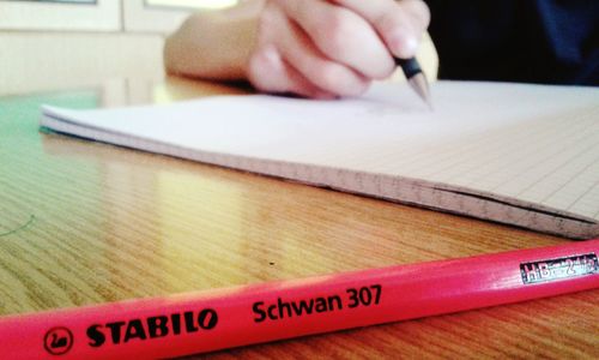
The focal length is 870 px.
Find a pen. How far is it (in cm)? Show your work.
Position in the image: (416, 78)
Endpoints: (404, 59), (431, 108)
Span in pixels = sqrt((431 - 404)^2 + (108 - 59)^2) = 56 px
Real span ≈ 3.2 cm
Distance from the camera = focal length * real span / span in pixels = 870 * 3.2 / 56 = 49.7 cm
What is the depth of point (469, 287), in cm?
27.9
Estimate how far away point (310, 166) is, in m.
0.36
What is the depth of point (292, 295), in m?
0.27
